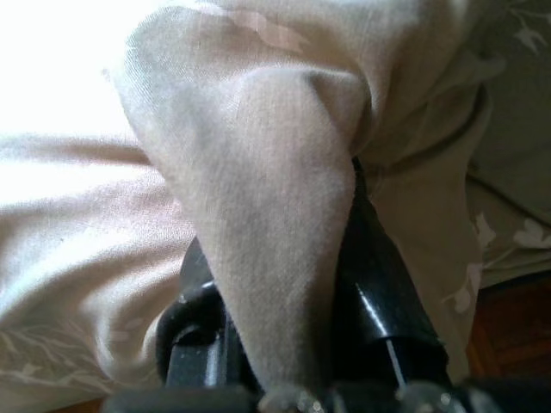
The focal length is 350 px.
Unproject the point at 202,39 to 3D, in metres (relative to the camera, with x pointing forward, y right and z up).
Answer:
(0.070, -0.014, 0.034)

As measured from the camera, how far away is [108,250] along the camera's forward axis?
0.318 feet

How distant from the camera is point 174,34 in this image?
7.0 centimetres

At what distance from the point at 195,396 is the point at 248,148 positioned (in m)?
0.039

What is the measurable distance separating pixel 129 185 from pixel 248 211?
0.053 meters

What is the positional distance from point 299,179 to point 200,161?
0.016 metres

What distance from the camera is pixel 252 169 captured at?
0.056 metres

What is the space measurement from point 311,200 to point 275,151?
0.010 metres

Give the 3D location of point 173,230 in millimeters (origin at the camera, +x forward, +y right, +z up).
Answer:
(90, -26, -7)

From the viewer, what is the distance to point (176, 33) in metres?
0.070

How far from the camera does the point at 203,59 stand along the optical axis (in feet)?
0.224

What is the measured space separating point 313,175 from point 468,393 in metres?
0.043

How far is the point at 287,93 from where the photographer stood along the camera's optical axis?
0.191ft

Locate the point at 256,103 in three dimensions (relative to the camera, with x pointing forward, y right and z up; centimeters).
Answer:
(5.9, -0.3, 1.7)

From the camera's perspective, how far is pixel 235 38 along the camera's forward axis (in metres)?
0.071

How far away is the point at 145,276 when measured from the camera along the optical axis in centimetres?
9.2

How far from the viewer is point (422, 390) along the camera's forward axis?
0.187 feet
